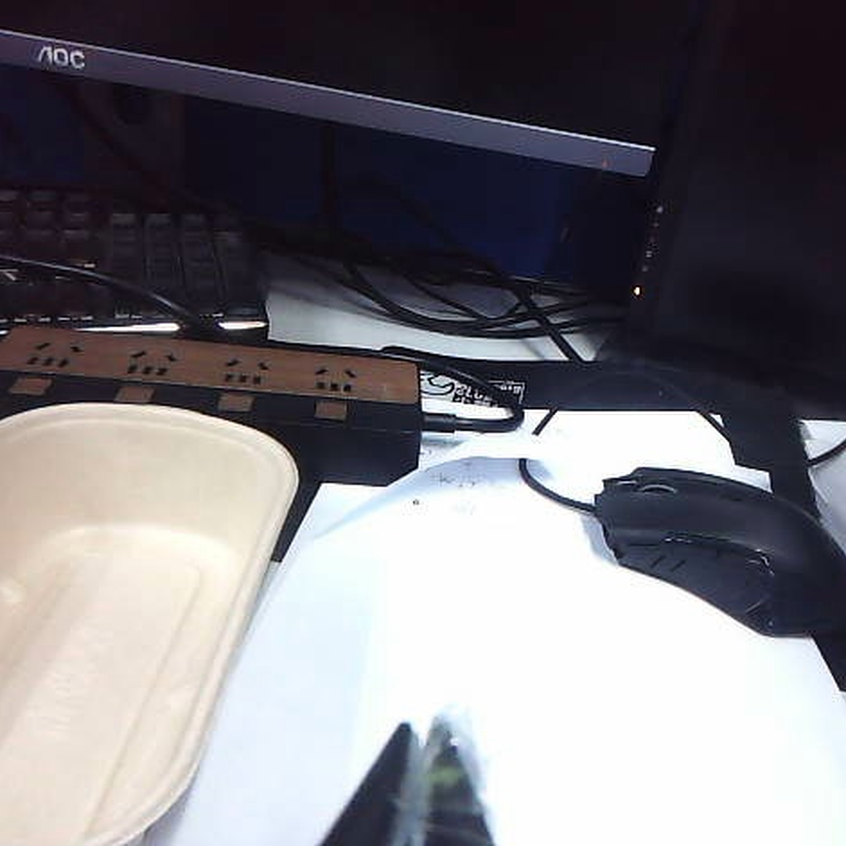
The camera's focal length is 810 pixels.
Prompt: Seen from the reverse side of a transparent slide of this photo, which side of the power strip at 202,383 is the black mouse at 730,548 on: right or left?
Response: Left.

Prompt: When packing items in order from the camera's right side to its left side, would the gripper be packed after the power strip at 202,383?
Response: No.

